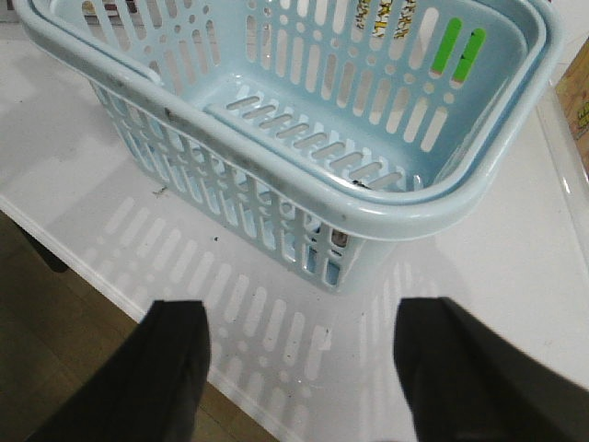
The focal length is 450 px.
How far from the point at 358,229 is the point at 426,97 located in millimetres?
221

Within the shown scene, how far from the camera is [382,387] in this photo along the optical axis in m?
0.346

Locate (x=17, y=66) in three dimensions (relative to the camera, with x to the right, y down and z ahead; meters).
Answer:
(-0.306, -0.161, 0.512)

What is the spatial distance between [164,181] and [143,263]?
76 millimetres

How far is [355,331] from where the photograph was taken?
0.368 metres

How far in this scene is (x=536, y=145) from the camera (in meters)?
0.482

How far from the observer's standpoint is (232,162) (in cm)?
23.7

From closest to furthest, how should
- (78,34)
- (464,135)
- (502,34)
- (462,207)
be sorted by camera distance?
(462,207)
(78,34)
(502,34)
(464,135)

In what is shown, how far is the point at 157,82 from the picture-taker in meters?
0.252

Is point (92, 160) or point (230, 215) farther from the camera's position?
point (92, 160)

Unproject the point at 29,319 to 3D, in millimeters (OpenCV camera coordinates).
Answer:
(-652, 273, 1140)

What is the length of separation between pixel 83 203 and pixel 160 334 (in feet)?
1.195

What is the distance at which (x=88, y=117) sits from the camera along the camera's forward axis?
477 millimetres

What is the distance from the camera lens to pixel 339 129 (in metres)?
0.468

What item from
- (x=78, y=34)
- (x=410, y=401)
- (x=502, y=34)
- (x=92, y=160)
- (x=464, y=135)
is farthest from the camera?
(x=92, y=160)

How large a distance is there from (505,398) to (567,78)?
0.524m

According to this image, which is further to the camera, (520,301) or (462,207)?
(520,301)

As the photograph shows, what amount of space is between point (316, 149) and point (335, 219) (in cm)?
24.8

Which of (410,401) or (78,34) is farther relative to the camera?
(78,34)

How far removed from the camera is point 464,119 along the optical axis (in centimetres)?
37.3

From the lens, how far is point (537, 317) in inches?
15.00

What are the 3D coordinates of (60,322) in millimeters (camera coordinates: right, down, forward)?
(-577, 280, 1140)
